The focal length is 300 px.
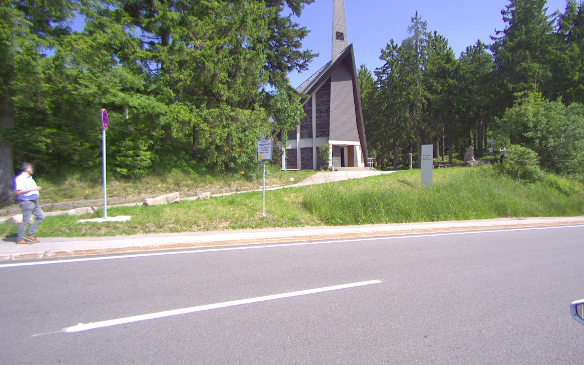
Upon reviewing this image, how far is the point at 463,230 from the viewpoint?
1046cm

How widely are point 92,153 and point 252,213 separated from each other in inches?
401

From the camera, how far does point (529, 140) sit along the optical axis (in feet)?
80.2

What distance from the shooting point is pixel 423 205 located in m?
14.2

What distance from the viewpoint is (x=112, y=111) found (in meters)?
14.7

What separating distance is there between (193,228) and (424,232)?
7418mm

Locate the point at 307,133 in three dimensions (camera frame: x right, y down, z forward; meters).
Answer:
(1.53, -5.83, 35.32)

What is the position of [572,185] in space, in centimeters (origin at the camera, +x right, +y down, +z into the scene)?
(2011, 6, 2162)

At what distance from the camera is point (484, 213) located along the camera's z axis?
15824mm

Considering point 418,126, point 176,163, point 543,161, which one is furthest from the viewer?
point 418,126

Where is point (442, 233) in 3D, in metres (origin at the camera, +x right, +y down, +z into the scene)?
(4.82, 1.52, 9.78)

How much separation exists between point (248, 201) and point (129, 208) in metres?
4.09

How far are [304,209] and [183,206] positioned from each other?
4534mm

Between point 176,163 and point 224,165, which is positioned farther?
point 224,165

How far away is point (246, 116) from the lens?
17321 millimetres

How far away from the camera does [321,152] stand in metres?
32.0

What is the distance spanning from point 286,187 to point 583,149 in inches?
964

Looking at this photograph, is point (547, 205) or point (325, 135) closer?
point (547, 205)

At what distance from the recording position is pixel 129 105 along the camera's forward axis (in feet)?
45.7

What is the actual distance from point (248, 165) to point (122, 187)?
698cm

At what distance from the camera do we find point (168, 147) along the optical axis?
1735 cm

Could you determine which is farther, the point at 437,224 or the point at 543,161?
the point at 543,161

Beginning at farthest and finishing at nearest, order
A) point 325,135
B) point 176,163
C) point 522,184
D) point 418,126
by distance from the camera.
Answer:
point 418,126
point 325,135
point 522,184
point 176,163
